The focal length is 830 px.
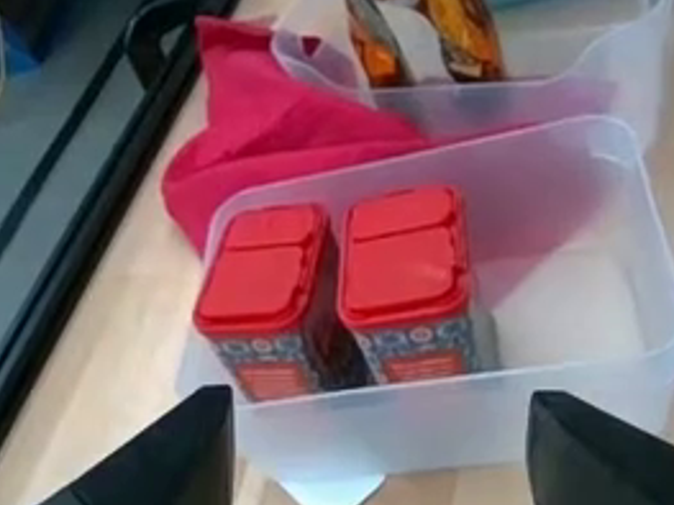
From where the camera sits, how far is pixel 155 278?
1.564 ft

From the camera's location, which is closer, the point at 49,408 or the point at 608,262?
the point at 608,262

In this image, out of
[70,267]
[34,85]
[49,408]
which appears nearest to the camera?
[49,408]

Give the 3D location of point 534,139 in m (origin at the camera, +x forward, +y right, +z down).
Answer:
(0.361, 0.083, -0.048)

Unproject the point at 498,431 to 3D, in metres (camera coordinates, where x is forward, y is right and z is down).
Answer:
(0.312, 0.060, 0.067)

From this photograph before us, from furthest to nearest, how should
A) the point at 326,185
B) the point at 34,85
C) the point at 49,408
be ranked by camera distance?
the point at 34,85
the point at 49,408
the point at 326,185

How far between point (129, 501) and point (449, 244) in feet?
0.787

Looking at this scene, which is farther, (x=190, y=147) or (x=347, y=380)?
(x=190, y=147)

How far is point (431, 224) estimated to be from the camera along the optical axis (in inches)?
12.32

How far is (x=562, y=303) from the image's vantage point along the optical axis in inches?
14.82

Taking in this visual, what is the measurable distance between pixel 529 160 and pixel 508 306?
67 mm

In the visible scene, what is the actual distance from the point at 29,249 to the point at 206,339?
1.866 m

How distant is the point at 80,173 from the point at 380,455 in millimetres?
2066

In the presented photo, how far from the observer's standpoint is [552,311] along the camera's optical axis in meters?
0.376

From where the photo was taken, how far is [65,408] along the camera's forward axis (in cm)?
42.5

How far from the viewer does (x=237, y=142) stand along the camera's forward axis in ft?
1.538

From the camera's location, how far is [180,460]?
0.081 metres

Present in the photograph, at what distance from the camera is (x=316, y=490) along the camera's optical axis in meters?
0.347

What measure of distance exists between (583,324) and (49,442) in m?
0.265

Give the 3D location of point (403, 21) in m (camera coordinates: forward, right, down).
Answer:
(0.436, 0.033, -0.119)

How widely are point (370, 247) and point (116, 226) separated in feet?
0.849

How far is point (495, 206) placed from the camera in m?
0.385

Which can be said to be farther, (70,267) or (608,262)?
(70,267)
